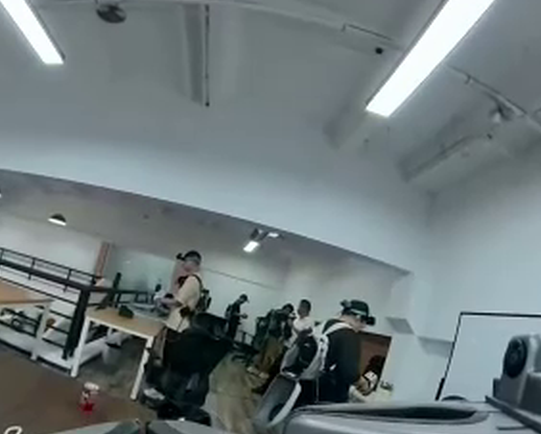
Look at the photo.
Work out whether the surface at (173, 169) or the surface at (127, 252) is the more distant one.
The surface at (127, 252)
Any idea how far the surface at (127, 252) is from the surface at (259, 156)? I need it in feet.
About 9.4 ft
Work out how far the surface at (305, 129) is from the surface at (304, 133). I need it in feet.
About 0.2 ft
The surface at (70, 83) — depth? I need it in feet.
About 10.0 ft
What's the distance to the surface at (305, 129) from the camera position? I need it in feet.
About 11.6 ft
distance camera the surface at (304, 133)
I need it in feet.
About 11.6 ft
